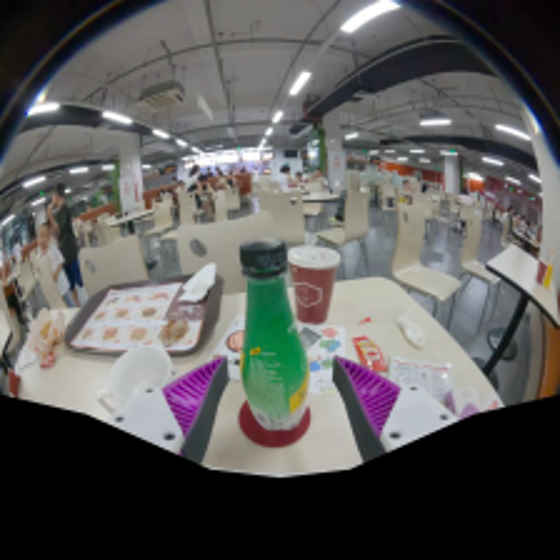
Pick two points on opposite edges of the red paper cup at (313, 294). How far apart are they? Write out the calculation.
Actual span ≈ 14.0 cm
Edge pixels: (313, 246), (313, 323)
Span in the image = 323 - 246 = 77 px
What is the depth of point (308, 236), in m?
1.83
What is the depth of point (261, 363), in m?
0.13
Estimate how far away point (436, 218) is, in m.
2.94
